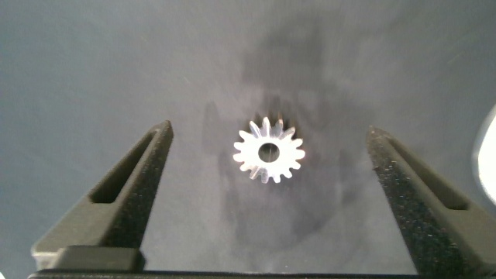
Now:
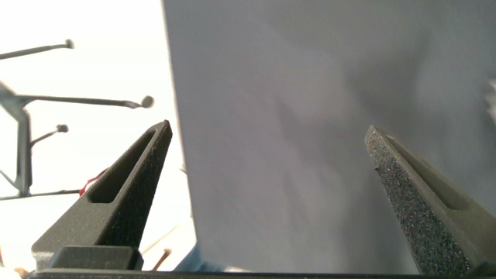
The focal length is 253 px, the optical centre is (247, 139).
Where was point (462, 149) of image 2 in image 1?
[245, 184]
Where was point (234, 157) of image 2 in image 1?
[40, 224]
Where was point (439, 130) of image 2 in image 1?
[222, 169]
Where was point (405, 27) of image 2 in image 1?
[164, 73]
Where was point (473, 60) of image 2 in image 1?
[229, 103]
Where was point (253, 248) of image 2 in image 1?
out of view
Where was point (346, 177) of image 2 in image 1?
[159, 224]
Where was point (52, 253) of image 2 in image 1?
on the gripper
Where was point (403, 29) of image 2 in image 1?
[162, 75]
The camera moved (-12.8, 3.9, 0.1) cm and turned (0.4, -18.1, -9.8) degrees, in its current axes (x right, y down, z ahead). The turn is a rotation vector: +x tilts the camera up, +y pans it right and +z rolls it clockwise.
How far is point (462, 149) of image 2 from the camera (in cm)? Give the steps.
In image 1: (245, 184)
Lens distortion: small
Without the rotation = (245, 184) rotated by (-0.4, 18.1, 9.8) degrees = (319, 194)
Shift in x = 319 - 462 = -143 px
Pixels from centre = 319 - 247 = 72 px
Depth = (focal length * move right - pixels from centre * move ahead) / shift = (253 * (-12.8) - 72 * 0.1) / (-143) = (-3238.4 - 7.2) / (-143) = -3245.6 / (-143) = 22.7 cm
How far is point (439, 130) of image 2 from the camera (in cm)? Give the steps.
In image 1: (222, 169)
Lens distortion: small
Without the rotation = (222, 169) rotated by (-0.4, 18.1, 9.8) degrees = (297, 173)
Shift in x = 297 - 439 = -142 px
Pixels from centre = 297 - 247 = 50 px
Depth = (focal length * move right - pixels from centre * move ahead) / shift = (253 * (-12.8) - 50 * 0.1) / (-142) = (-3238.4 - 5) / (-142) = -3243.4 / (-142) = 22.8 cm
